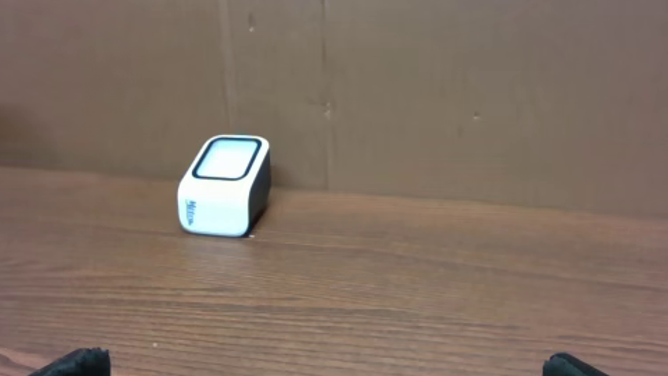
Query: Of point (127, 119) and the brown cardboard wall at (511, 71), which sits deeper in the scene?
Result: Point (127, 119).
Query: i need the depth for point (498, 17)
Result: Roughly 52.8 centimeters.
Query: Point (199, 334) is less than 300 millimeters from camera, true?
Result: No.
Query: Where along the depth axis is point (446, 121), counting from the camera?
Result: Roughly 58.7 centimeters.
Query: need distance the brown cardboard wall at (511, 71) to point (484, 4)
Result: Roughly 8.3 centimeters.
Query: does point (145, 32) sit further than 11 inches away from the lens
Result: Yes.
